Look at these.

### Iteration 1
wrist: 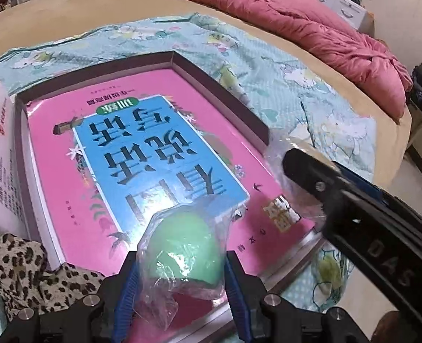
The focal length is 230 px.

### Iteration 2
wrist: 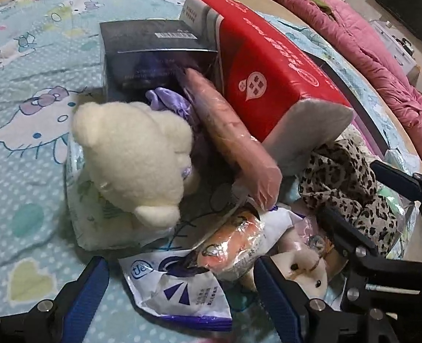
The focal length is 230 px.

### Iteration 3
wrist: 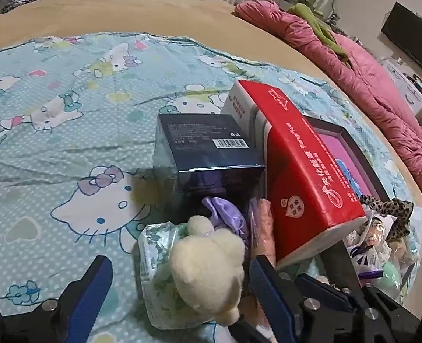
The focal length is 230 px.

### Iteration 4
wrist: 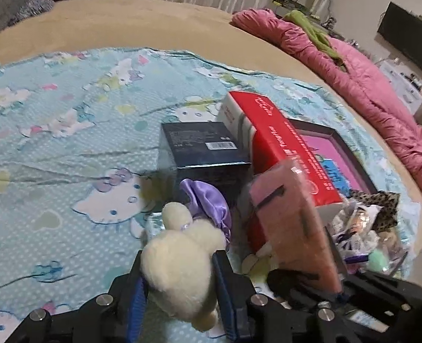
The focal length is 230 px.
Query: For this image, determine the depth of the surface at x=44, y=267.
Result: Roughly 141 millimeters
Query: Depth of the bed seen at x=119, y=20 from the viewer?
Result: Roughly 653 millimeters
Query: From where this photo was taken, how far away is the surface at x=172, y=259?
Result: Roughly 95 millimeters
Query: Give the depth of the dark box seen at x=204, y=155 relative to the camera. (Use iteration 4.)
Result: Roughly 208 millimeters
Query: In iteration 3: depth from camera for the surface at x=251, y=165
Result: Roughly 175 millimeters
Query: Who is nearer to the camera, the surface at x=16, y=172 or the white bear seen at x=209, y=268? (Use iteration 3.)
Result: The white bear seen at x=209, y=268
